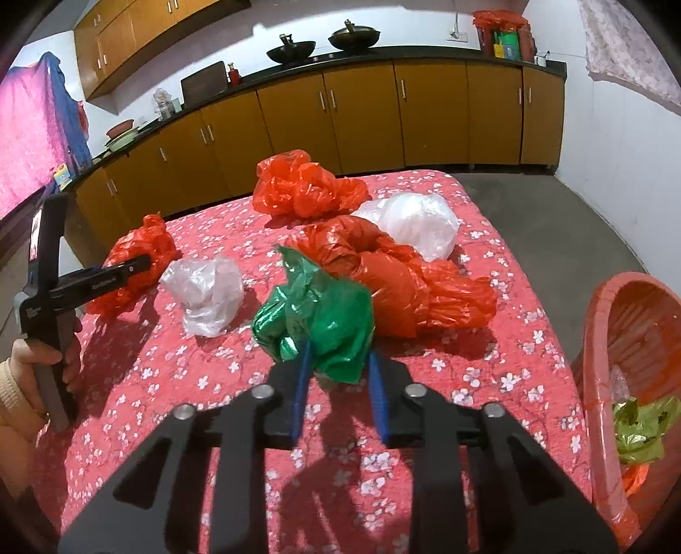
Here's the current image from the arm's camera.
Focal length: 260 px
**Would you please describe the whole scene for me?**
A black gripper reaches over a table covered with a red floral cloth, where several crumpled plastic bags are lying. Another handheld black gripper device is held by a hand at the left, and a reddish bin with some bags inside stands at the right. Behind the table are brown cabinets with a dark countertop holding pans and other kitchen items.

**What distance separates the surface at (422, 160) from the camera? Answer in a sentence.**
Measured from the camera, the surface at (422, 160) is 54.8 inches away.

**Not the pixel distance, the real one: how far is the white bag at (413, 226) from the big red bag at (400, 281)? Answer in a sentence.**
The distance of the white bag at (413, 226) from the big red bag at (400, 281) is about 2.1 inches.

**The green bag at (317, 320) or the white bag at (413, 226), which one's closer? Answer in a sentence.**
Measured from the camera, the closer of the white bag at (413, 226) and the green bag at (317, 320) is the green bag.

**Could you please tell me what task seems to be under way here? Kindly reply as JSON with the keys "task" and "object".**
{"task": "picking up plastic bags from the table, possibly to put them in the bin", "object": "green plastic bag"}

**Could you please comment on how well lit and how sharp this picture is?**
The scene is well lit and mostly clear, though the image is a little soft and has wide-angle distortion.

**How far does the big red bag at (400, 281) lie from the point of view of this shot? Answer in a sentence.**
The distance between the camera and the big red bag at (400, 281) comes out to 5.1 inches.

